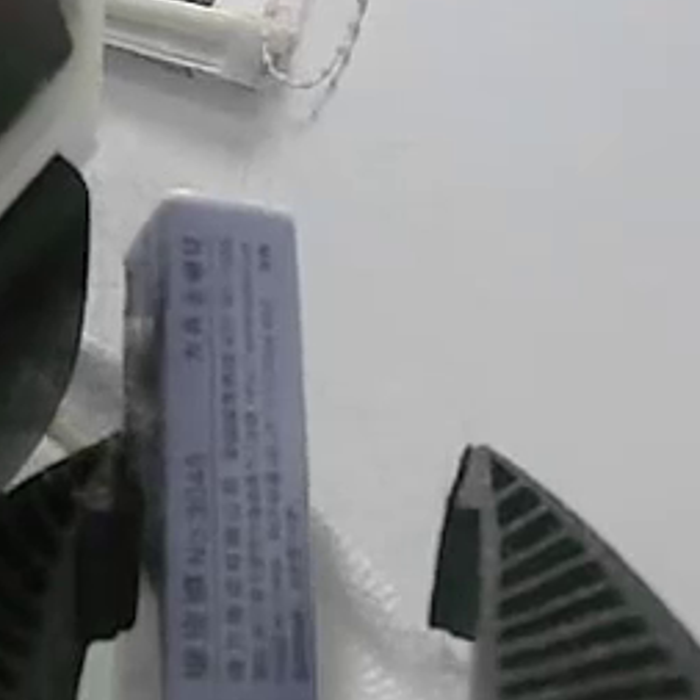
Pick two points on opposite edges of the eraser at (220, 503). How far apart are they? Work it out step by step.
Physical span ≈ 1.6 cm
Edge pixels: (152, 507), (309, 499)
Span in pixels = √((309 - 152)² + (507 - 499)²) = 157 px
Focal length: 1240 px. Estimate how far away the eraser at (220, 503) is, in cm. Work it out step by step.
Distance = focal length × physical span / span in pixels = 1240 × 1.6 / 157 = 12.6 cm
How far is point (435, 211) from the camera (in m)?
0.53
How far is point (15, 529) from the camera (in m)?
0.11
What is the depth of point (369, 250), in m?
0.56
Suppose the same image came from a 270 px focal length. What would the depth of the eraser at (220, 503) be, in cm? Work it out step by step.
Distance = focal length × physical span / span in pixels = 270 × 1.6 / 157 = 2.8 cm
